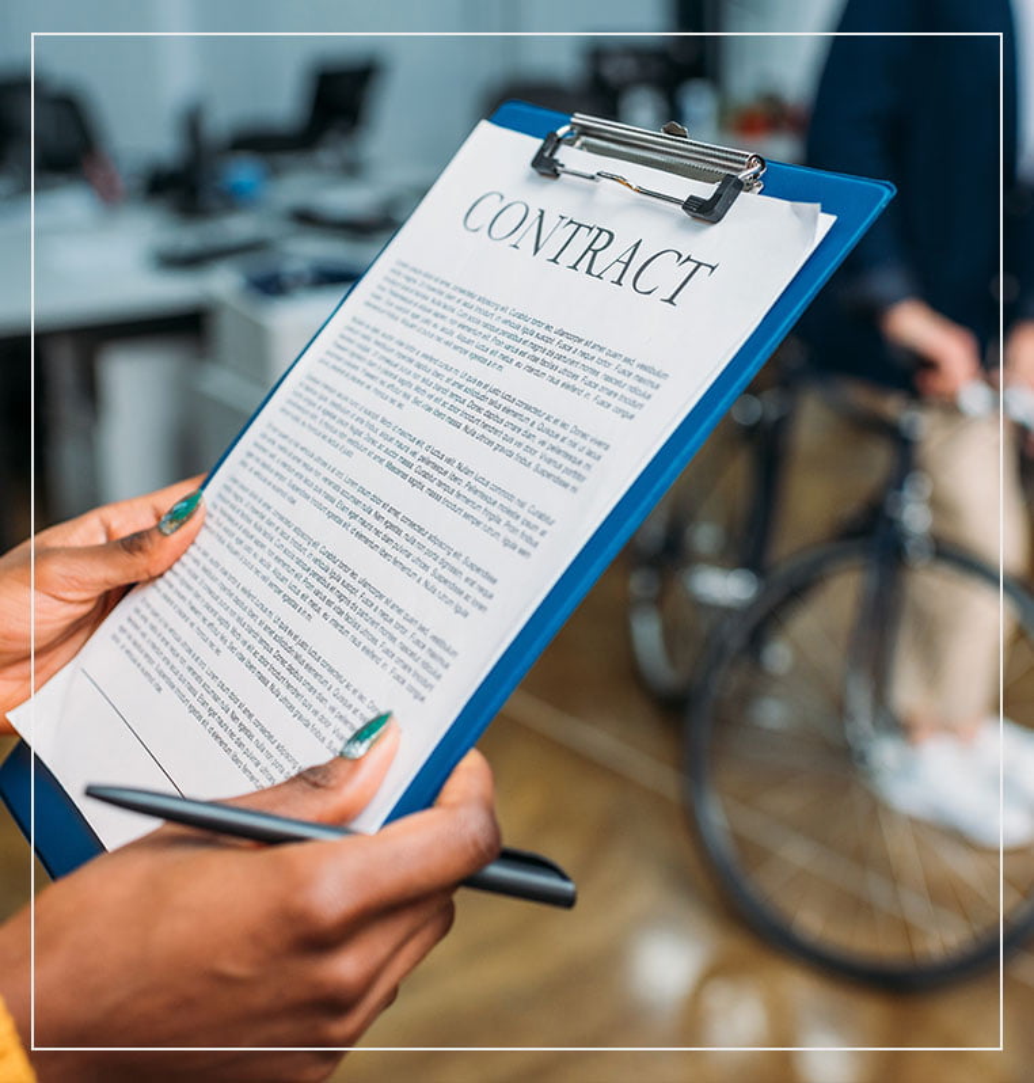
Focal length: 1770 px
<question>Could you tell me how far apart the contract document at (419, 482) and the black pen at (297, 831) really are? Round it. Answer in a sentence.</question>
<answer>That's roughly 5 inches.</answer>
<question>I need to know: is point (250, 838) nearer the camera than point (519, 223) is?</question>
<answer>yes</answer>
<question>So how far is point (519, 223) from point (373, 851)? Round it. Tell me briefly.</question>
<answer>Best guess: 9 inches.</answer>
<question>The black pen at (297, 831) is how far from the camera? Round it. Answer in a sentence.</question>
<answer>The black pen at (297, 831) sits about 20 inches away.</answer>
<question>Distance of the contract document at (419, 482) from the lens? Round it. Tell me briefly.</question>
<answer>Roughly 22 inches.</answer>
<question>What distance separates point (250, 838) from point (326, 506)? Round it. Tell me briefly.</question>
<answer>Just about 5 inches.</answer>
